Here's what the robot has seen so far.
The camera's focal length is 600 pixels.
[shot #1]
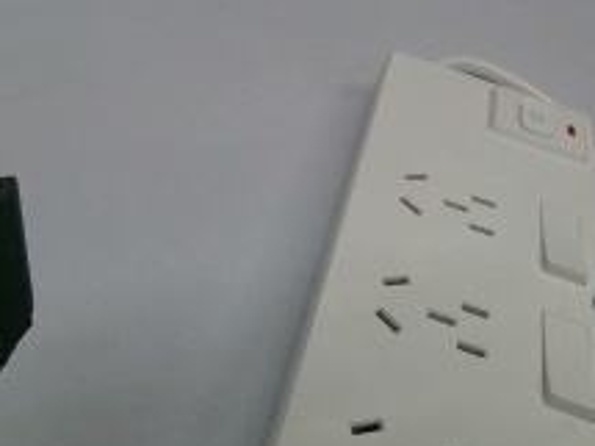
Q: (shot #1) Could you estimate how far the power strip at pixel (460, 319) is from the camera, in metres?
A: About 0.176 metres.
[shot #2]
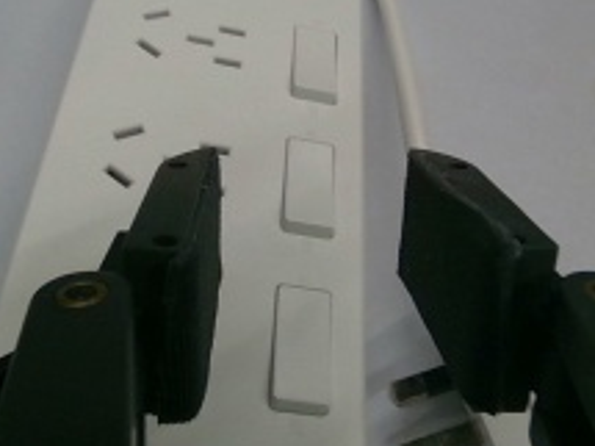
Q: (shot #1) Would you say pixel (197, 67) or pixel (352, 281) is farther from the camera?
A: Pixel (197, 67).
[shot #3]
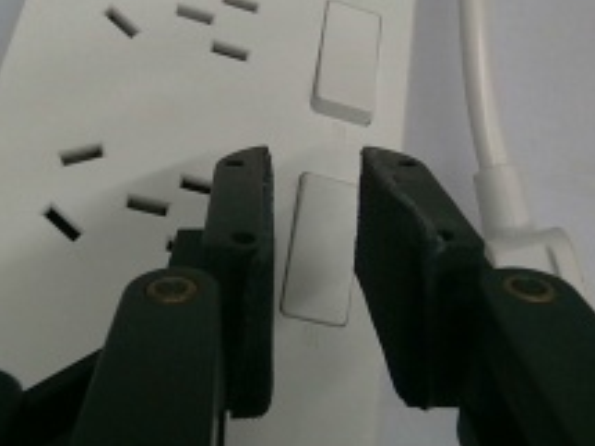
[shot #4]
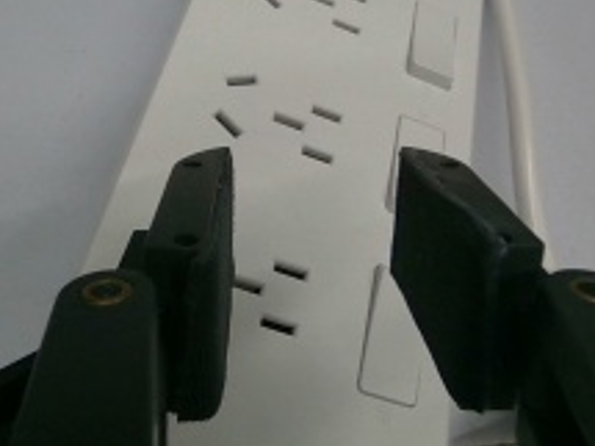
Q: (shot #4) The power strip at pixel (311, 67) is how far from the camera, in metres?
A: About 0.165 metres.
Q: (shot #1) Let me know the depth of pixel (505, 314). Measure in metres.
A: About 0.180 metres.
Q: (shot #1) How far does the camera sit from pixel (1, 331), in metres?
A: About 0.080 metres.
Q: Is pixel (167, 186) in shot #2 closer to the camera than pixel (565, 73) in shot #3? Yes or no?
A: Yes.
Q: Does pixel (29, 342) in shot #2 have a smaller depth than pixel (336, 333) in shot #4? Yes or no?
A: Yes.
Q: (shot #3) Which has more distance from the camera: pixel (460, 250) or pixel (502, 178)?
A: Pixel (502, 178).
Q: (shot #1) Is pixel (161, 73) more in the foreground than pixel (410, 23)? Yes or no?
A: Yes.
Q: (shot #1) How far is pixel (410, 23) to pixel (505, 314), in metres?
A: About 0.196 metres.
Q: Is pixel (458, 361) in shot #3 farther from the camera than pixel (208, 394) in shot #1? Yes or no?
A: No.
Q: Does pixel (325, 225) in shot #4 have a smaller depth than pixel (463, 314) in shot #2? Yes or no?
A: No.
